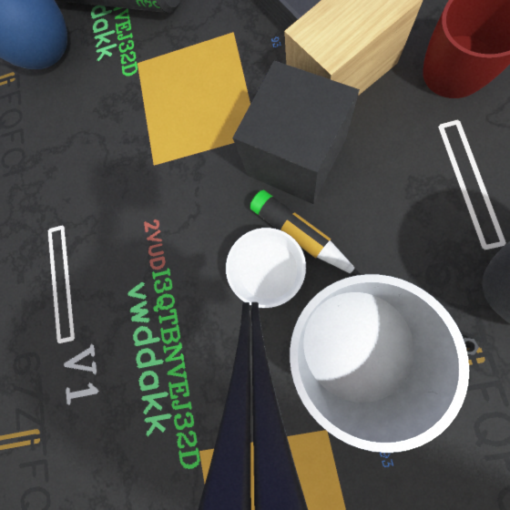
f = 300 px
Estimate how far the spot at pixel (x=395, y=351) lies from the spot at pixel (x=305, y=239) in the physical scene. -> ~91 mm
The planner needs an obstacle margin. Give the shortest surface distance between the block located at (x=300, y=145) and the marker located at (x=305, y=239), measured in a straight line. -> ~8 mm
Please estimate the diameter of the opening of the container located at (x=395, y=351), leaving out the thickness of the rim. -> ~75 mm
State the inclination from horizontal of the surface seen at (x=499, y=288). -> ~79 deg
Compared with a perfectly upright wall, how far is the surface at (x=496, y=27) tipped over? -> ~6 deg
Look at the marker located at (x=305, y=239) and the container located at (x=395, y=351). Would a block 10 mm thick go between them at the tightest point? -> No
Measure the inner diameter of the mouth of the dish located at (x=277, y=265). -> ~49 mm
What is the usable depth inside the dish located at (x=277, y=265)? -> ~18 mm
